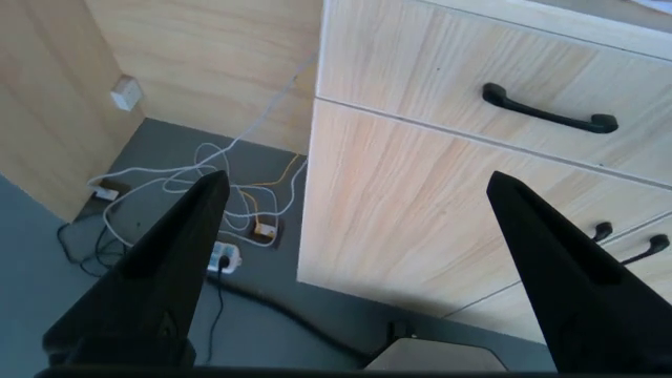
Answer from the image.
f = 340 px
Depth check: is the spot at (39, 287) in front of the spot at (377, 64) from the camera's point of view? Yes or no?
no
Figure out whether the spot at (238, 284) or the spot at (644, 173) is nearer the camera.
Closer: the spot at (644, 173)
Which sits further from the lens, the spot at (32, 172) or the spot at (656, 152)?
The spot at (32, 172) is further.
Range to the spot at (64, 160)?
90.8 cm from the camera.
